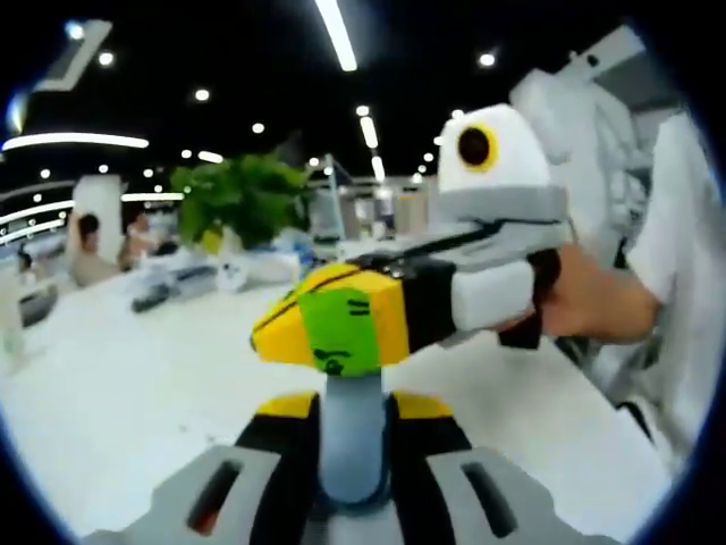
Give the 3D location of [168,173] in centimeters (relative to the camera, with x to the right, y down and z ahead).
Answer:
(-423.1, -238.0, 362.9)

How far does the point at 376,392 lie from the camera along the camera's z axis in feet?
0.243

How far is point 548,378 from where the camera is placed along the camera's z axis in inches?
5.06

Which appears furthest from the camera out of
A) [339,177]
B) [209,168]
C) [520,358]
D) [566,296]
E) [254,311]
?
[339,177]

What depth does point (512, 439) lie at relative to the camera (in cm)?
8.8

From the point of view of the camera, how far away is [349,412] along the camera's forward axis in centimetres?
7.0

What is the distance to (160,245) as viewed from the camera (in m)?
0.709

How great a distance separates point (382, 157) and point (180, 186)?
554.4cm

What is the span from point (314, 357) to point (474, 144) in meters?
0.131

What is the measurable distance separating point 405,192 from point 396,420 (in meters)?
6.130

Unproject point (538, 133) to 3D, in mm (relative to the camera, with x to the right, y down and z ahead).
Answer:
(1895, -1584, 1684)

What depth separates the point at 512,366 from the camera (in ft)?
0.506

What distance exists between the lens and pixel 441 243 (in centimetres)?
11.3

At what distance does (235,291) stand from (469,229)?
0.364 meters

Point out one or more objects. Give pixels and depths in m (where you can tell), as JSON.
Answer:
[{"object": "leafy plant", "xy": [238, 199], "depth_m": 0.359}, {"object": "white table", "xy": [124, 386]}]

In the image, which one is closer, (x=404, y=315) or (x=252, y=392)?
(x=404, y=315)

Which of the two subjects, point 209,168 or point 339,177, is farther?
point 339,177

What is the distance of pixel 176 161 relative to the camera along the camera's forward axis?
11.755 feet
